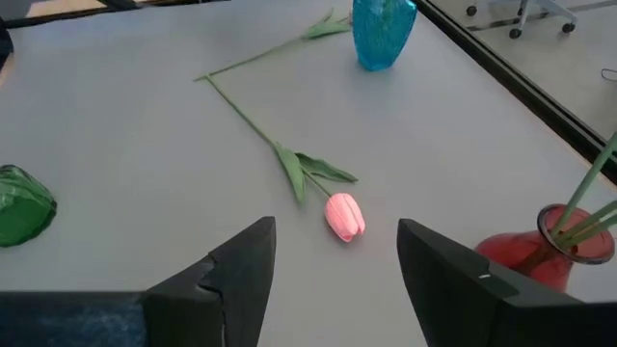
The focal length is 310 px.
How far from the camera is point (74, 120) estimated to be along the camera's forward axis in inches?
16.40

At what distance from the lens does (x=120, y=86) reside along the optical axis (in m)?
0.46

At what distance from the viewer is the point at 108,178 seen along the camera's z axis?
14.02 inches

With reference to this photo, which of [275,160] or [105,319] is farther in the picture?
[275,160]

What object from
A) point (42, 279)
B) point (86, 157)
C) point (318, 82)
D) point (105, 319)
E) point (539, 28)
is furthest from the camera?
point (539, 28)

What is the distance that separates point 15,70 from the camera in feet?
1.58

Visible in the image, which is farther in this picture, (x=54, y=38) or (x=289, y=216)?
(x=54, y=38)

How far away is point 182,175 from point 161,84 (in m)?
0.18

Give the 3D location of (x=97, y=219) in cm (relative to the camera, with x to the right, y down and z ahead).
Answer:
(-22.2, 4.5, 32.4)

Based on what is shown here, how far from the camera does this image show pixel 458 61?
488 mm

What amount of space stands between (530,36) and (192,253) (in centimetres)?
269.2

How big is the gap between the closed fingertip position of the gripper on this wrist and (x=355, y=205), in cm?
19.7

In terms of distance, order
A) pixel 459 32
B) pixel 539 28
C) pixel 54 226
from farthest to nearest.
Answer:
pixel 539 28 > pixel 459 32 > pixel 54 226

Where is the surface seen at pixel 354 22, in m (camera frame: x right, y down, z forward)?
(0.064, -0.221, 0.448)

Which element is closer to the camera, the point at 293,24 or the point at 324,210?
the point at 324,210

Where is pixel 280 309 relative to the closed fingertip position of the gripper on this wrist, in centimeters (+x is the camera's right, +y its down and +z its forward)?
(-3.6, 9.7, 15.8)

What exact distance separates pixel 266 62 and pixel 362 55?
0.485ft

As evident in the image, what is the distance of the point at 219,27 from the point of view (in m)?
0.55

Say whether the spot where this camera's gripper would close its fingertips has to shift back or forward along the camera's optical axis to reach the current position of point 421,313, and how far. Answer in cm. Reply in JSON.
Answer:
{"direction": "back", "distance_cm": 2.1}

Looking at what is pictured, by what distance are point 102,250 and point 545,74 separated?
2.37 m

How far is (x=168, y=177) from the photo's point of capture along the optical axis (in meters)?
0.36

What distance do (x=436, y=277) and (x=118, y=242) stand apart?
0.32 meters

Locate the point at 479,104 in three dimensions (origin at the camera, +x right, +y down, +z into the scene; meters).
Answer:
(0.233, -0.098, 0.425)

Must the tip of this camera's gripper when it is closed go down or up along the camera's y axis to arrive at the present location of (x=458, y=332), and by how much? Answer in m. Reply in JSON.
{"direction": "down", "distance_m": 0.017}

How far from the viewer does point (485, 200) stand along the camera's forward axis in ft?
1.09

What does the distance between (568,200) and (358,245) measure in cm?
23.6

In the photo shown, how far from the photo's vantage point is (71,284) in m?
0.28
